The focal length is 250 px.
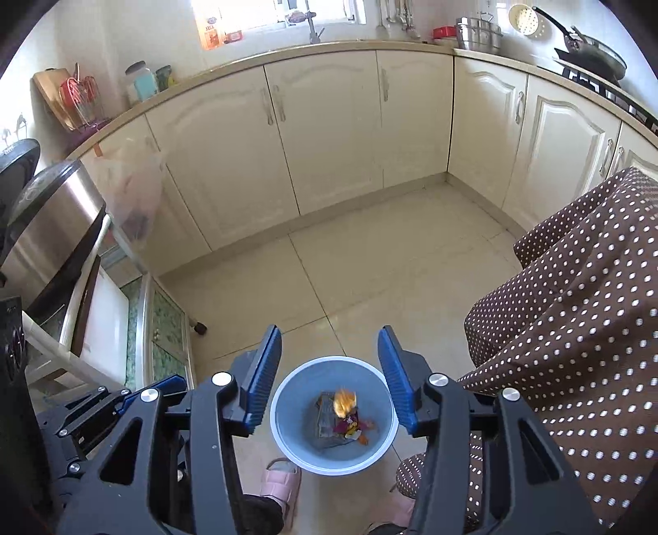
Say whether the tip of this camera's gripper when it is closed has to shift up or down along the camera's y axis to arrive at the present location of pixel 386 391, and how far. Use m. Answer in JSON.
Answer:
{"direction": "down", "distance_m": 0.193}

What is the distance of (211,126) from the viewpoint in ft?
2.254

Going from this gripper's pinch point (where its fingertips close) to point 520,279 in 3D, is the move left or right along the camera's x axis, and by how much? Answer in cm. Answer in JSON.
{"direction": "right", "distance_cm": 22.7}

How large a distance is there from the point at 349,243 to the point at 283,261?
283mm

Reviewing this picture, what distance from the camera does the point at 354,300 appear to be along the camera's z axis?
34.49 inches

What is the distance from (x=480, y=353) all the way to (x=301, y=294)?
0.686 metres

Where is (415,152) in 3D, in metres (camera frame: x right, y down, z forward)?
(0.424, -0.552, 1.074)

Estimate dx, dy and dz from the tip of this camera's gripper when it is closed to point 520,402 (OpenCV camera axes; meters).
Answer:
(0.060, 0.006, -0.075)

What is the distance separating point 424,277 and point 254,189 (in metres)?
0.726

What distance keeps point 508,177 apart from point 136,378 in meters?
1.429

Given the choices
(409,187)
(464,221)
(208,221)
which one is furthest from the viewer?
(409,187)

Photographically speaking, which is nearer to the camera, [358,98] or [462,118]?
[358,98]

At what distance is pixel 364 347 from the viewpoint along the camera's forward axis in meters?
0.755

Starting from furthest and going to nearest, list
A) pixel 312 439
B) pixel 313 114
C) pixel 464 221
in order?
pixel 464 221 > pixel 313 114 > pixel 312 439

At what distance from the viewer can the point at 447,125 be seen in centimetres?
101.4

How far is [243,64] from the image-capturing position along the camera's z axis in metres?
0.580

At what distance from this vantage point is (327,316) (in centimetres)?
84.7

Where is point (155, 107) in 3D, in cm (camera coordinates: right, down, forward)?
(-55.7, -52.0, 55.1)

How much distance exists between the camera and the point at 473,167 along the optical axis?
1.033 m

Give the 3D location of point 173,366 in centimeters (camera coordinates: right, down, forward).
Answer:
(-40.9, 26.2, 54.6)

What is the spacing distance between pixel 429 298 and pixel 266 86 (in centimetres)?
91.7

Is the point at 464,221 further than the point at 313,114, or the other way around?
the point at 464,221

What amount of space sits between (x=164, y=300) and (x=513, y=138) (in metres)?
1.402

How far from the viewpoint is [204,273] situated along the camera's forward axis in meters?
1.061

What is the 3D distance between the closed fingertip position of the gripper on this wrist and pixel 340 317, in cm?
72.3

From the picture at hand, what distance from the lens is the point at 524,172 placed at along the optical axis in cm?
75.0
